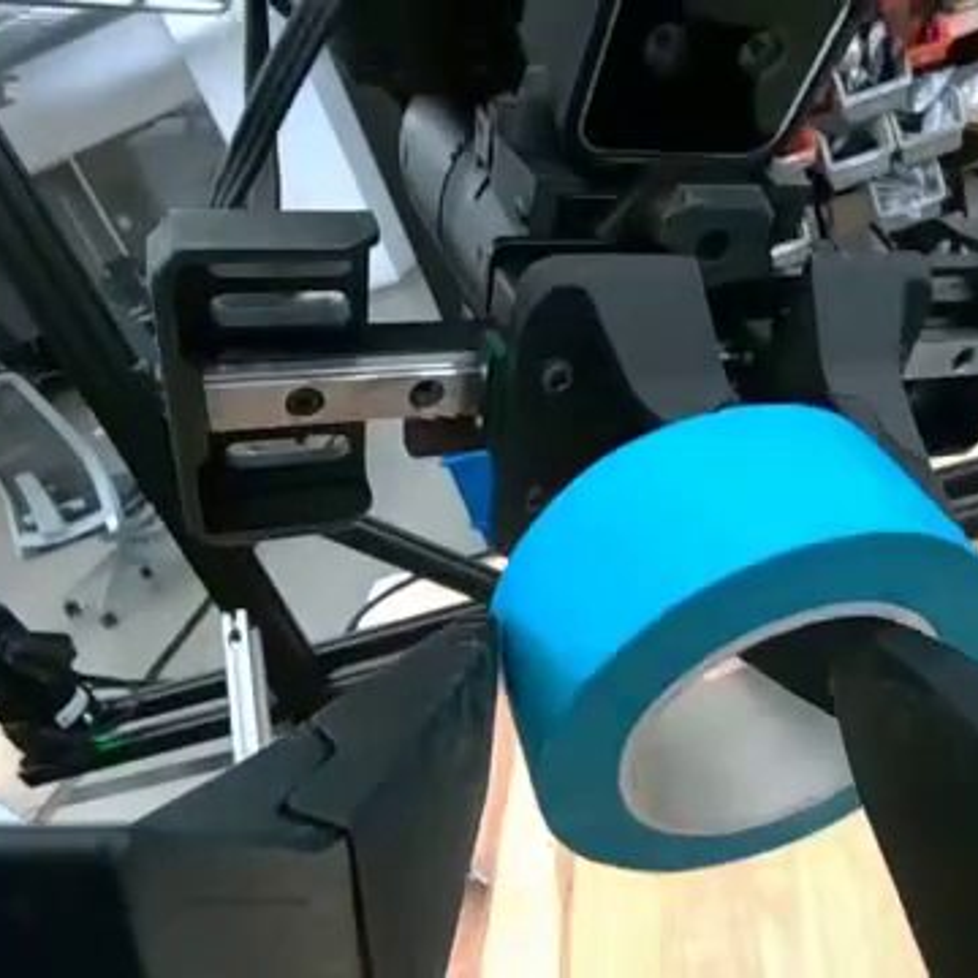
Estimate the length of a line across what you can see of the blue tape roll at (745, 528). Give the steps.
True size ≈ 5.8 cm
Edge pixels: (543, 813), (893, 463)
Apparent size = √((893 − 543)² + (813 − 463)²) = 495 px
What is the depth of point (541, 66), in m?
0.159
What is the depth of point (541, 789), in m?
0.102
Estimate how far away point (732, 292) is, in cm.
16.5
